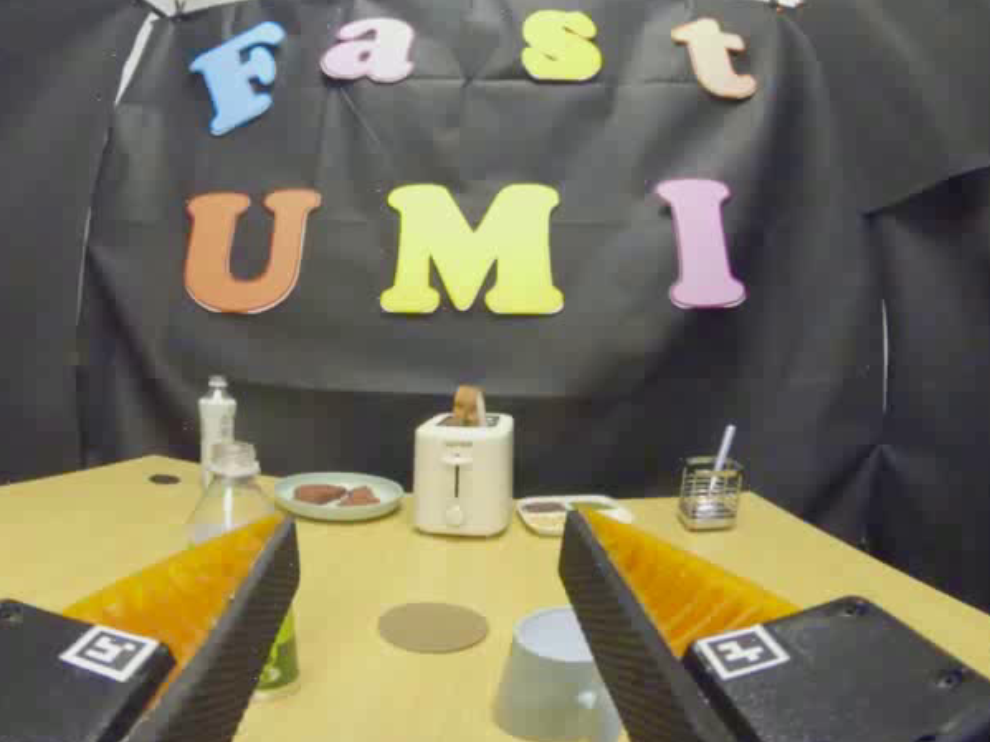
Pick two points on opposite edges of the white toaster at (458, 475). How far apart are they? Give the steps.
Actual span: about 12.9 cm
Edge pixels: (414, 475), (511, 475)
Apparent span = 511 - 414 = 97 px
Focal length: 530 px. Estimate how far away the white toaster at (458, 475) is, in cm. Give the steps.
Depth = focal length * actual span / apparent span = 530 * 12.9 / 97 = 70.5 cm
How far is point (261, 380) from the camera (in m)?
1.02
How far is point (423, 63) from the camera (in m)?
1.12
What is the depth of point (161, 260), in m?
1.10
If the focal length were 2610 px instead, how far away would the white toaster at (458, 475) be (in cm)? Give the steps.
Depth = focal length * actual span / apparent span = 2610 * 12.9 / 97 = 347.1 cm
